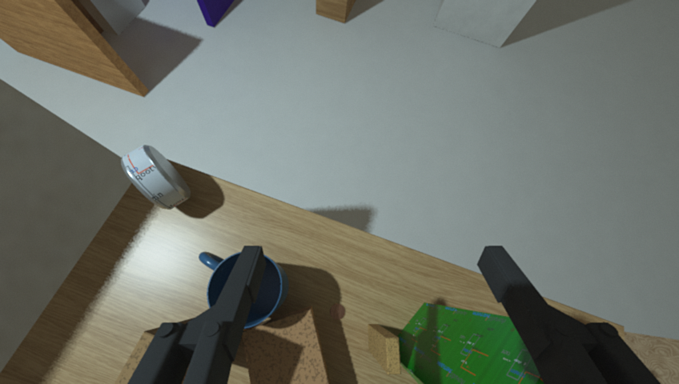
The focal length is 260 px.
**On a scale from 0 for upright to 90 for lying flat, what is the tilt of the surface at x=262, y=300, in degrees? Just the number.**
90

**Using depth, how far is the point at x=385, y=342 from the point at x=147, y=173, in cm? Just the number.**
32

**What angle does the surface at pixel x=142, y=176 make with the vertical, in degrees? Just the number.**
69

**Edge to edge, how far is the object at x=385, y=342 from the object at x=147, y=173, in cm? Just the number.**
29

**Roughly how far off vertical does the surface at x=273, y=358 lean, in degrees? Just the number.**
90

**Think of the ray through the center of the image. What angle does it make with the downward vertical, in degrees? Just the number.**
20

